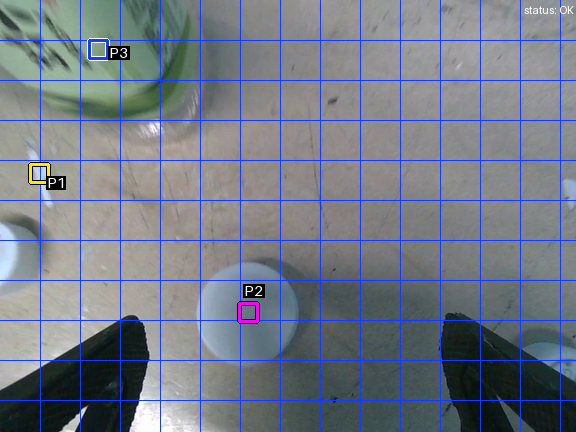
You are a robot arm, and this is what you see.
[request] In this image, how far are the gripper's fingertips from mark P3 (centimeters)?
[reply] 10.0
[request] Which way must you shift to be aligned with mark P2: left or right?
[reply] left
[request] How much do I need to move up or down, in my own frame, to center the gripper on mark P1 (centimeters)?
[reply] 1.3 up
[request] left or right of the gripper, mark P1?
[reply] left
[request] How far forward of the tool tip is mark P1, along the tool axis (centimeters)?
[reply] 8.5
